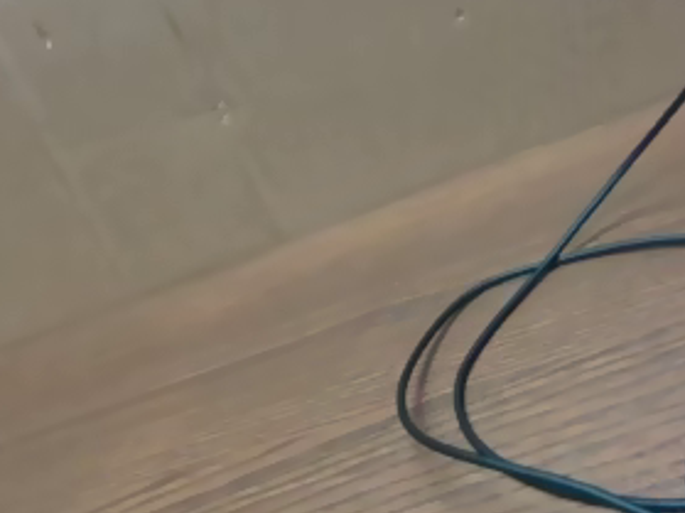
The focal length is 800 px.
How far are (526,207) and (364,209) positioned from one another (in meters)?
0.149

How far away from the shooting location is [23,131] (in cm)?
63.3

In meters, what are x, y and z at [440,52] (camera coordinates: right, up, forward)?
(0.071, 0.148, 0.584)

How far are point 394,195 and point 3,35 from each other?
0.327m

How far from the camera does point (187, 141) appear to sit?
0.627 m

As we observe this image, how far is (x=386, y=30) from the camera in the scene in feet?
1.901

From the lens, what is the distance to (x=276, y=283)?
600 mm

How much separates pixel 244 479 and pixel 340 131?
297 mm

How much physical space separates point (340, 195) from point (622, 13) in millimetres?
243

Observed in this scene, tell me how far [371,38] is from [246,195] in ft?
0.527

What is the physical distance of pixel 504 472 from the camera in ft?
1.137

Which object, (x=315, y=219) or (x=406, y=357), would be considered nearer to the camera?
(x=406, y=357)

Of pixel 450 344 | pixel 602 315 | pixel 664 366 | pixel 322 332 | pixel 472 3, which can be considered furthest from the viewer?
pixel 472 3

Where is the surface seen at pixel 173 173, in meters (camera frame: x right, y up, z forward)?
(-0.138, 0.068, 0.641)

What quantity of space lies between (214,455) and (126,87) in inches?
12.21

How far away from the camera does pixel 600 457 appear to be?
0.332 metres

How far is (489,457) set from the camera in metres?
0.352

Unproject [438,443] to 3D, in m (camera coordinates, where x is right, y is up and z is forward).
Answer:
(0.044, -0.086, 0.373)

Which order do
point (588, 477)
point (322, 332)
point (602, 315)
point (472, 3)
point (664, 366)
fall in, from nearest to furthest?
point (588, 477)
point (664, 366)
point (602, 315)
point (322, 332)
point (472, 3)

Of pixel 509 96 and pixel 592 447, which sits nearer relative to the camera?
pixel 592 447

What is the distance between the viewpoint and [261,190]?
2.110 feet

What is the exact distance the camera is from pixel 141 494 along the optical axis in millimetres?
440

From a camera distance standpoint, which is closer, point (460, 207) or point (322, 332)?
point (322, 332)
